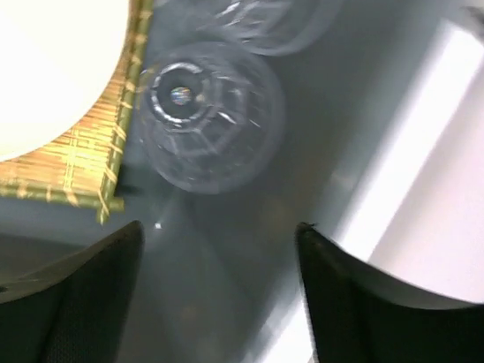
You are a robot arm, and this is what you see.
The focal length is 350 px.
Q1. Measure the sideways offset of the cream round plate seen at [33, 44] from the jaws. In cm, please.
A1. 11.1 centimetres left

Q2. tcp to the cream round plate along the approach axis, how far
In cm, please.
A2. 10.8 centimetres

